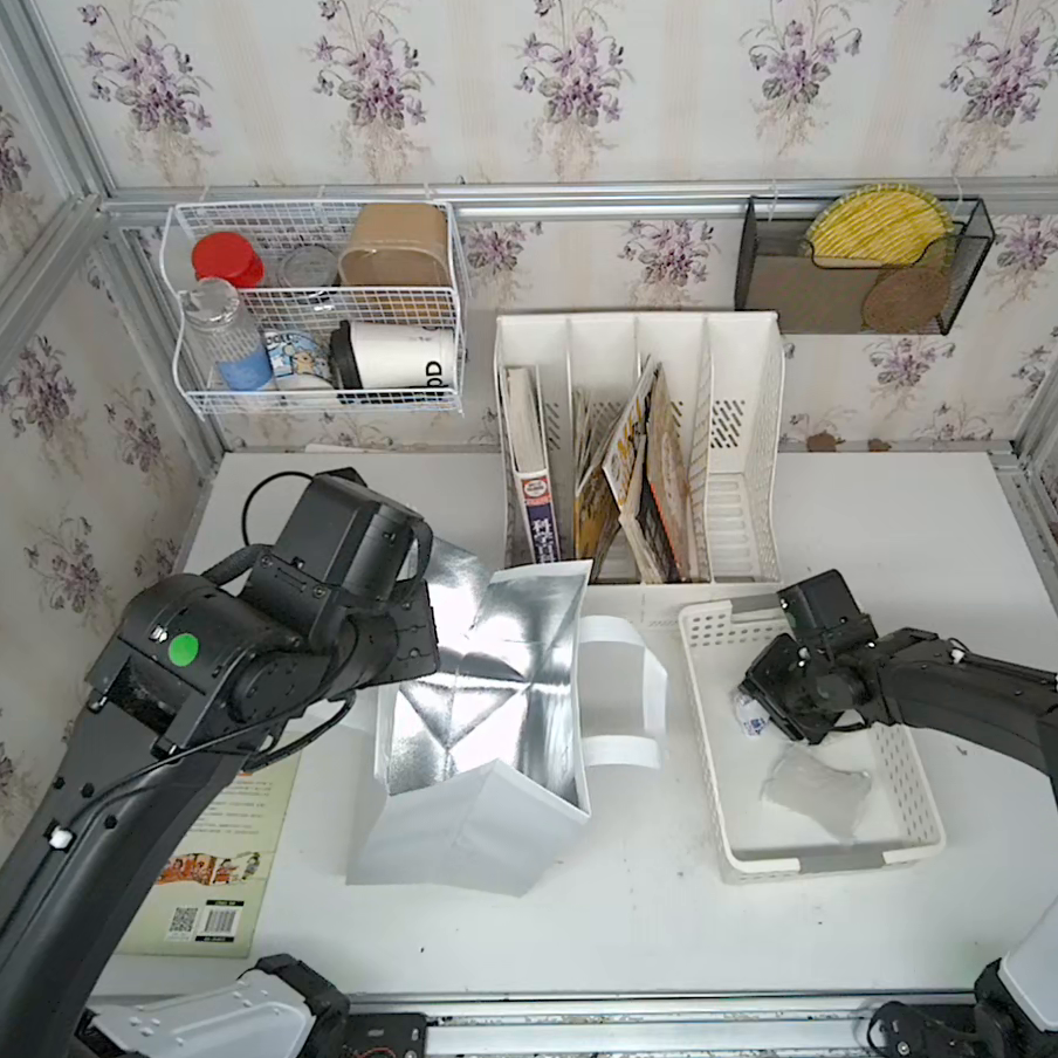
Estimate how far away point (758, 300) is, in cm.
97.7
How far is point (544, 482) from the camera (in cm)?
87.0
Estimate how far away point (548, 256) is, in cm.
105.5
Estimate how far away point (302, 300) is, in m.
0.940
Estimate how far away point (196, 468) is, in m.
1.229
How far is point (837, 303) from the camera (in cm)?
98.9
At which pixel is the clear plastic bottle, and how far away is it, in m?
(234, 348), 0.929 m
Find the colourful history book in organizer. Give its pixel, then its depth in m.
(666, 536), 0.954 m
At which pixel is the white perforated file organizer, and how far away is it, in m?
(637, 440), 0.956 m
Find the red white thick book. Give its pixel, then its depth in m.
(534, 476), 0.863 m
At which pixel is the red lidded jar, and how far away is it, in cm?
(227, 255), 93.1 cm
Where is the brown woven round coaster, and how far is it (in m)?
(911, 297), 0.983 m
